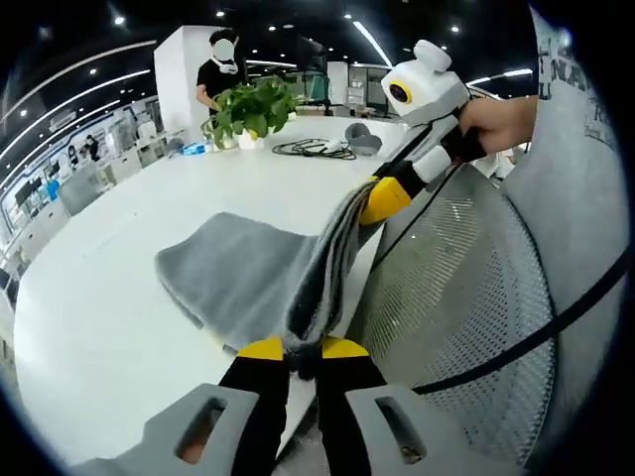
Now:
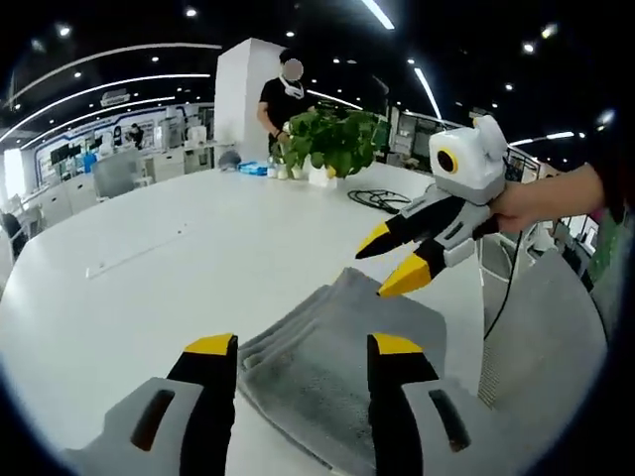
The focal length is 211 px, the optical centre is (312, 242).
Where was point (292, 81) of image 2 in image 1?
[224, 60]
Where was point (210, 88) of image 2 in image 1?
[152, 82]
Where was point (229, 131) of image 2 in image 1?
[177, 118]
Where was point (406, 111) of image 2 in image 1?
[355, 63]
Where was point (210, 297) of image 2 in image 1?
[155, 246]
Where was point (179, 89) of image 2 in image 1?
[122, 91]
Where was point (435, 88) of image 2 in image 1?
[379, 37]
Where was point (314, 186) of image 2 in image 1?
[245, 151]
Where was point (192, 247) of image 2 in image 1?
[145, 220]
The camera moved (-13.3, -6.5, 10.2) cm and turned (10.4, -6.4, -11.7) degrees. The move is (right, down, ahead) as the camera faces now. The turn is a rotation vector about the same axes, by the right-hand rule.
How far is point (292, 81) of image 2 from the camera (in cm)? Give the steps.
Match in image 1: (224, 60)
Lens distortion: too large to triangulate
Estimated depth ≈ 136.6 cm
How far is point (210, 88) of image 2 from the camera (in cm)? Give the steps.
Match in image 1: (152, 82)
Lens distortion: too large to triangulate
Estimated depth ≈ 422.4 cm
